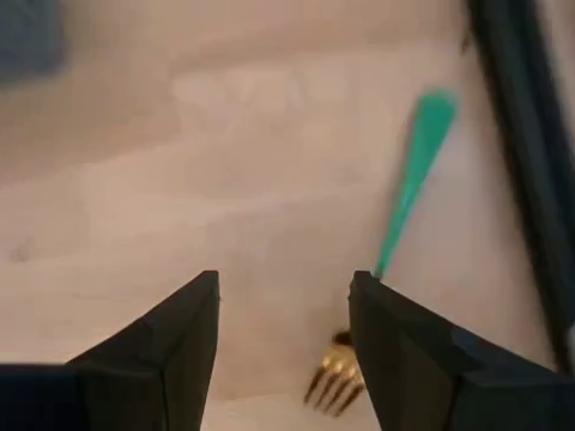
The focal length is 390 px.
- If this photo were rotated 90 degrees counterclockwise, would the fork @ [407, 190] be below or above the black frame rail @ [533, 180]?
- Below.
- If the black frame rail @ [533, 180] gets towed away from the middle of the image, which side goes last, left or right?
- Left.
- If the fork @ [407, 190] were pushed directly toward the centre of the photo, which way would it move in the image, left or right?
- Left.
